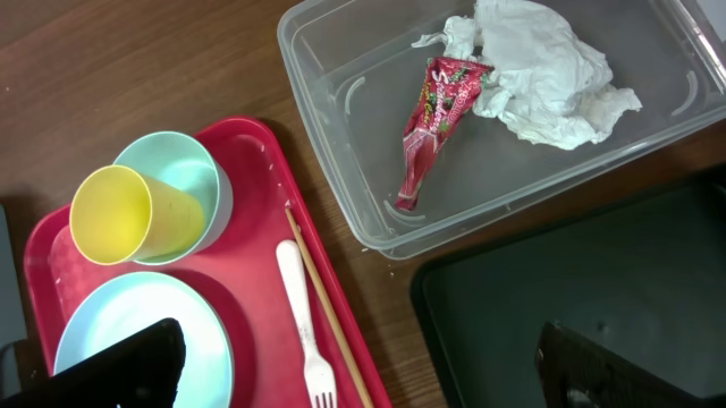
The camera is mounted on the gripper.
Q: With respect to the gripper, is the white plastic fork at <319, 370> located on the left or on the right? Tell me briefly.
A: The answer is left.
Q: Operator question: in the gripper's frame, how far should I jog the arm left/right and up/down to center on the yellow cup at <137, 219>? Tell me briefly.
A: Shift 19.9 cm left and 7.7 cm down.
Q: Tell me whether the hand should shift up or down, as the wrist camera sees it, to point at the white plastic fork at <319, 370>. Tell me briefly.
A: The answer is down.
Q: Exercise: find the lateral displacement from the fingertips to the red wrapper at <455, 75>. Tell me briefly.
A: 7.9 cm right, more or less.
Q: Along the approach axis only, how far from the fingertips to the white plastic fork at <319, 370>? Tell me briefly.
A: Around 15.3 cm to go.
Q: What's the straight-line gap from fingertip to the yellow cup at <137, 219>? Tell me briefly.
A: Distance is 30.5 cm.
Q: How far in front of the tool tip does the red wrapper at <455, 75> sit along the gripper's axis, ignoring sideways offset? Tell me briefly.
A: Around 25.4 cm to go.
